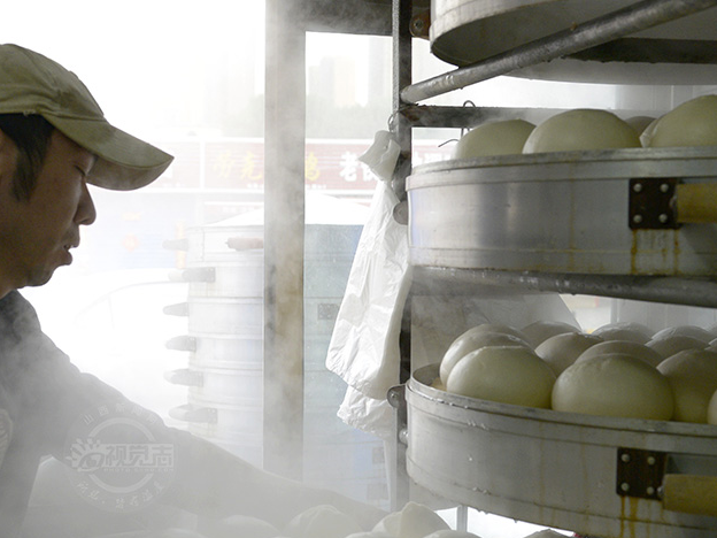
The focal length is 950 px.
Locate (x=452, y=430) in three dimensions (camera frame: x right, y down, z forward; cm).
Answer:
(12, 20, 118)

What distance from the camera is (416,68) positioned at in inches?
134

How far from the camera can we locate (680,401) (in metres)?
1.13

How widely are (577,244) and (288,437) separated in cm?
209

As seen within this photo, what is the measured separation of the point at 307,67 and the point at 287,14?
0.58 ft

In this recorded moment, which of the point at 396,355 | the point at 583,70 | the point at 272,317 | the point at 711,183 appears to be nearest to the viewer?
the point at 711,183

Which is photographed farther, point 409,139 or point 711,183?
point 409,139

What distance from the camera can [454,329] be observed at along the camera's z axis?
8.22 feet

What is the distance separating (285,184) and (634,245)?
2.07 m

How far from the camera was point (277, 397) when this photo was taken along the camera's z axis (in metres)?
3.01

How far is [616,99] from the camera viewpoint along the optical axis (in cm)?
311

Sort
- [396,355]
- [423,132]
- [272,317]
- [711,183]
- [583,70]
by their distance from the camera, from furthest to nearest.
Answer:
[423,132], [272,317], [396,355], [583,70], [711,183]

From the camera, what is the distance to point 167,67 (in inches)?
124

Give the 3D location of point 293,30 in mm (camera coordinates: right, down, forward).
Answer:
(-207, -740, 2994)

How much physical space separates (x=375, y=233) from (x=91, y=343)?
117cm

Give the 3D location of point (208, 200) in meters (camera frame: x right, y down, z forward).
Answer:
(-0.51, -0.23, 3.21)

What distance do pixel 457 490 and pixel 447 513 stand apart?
2177 millimetres

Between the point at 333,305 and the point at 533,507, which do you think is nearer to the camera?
the point at 533,507

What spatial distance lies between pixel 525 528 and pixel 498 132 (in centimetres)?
255

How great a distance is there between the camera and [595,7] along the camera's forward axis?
48.1 inches

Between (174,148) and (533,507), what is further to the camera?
(174,148)

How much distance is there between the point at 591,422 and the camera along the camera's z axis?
1.01 m

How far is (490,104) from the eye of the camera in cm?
328
